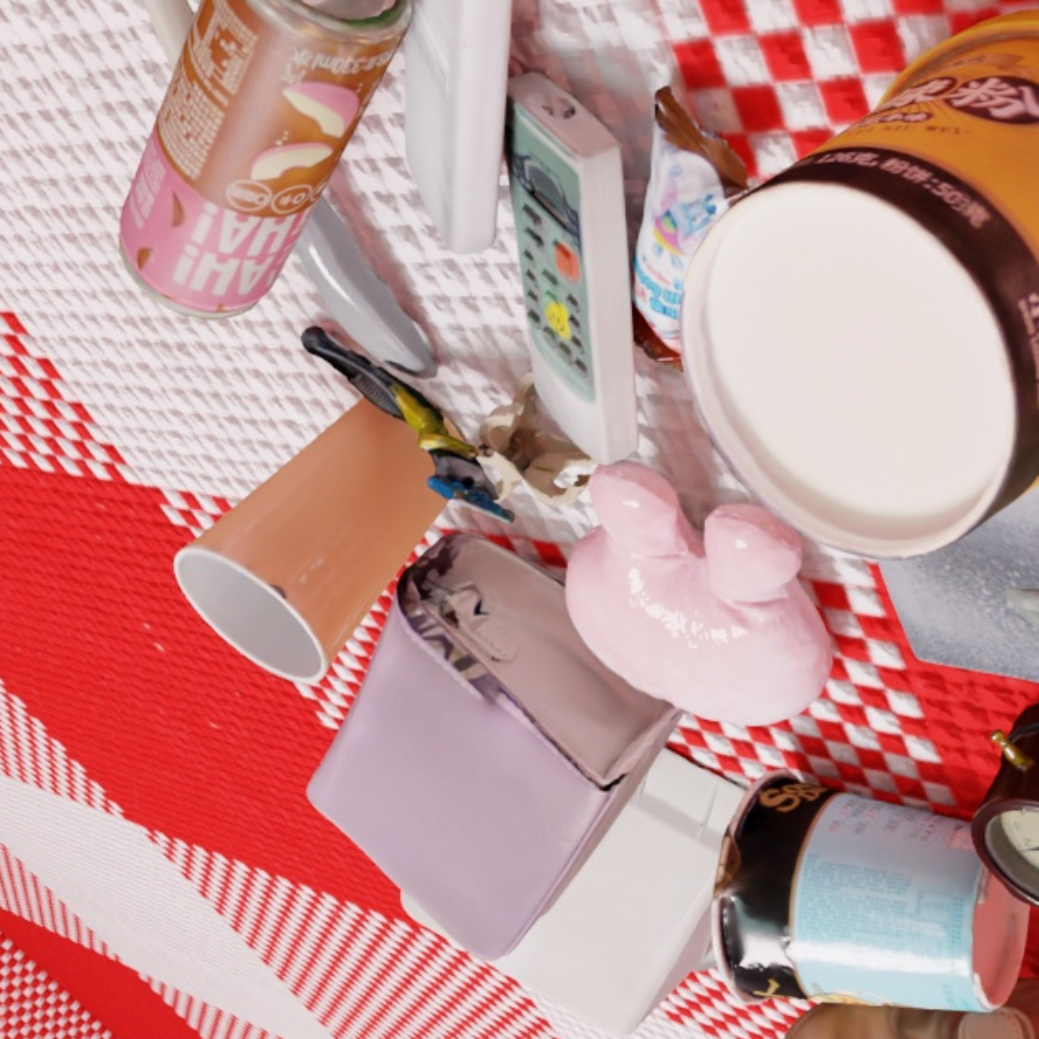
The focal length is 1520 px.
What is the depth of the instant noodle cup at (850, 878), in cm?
69.3
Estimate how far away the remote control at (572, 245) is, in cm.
52.7
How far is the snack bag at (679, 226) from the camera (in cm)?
49.9
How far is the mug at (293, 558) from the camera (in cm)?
66.6
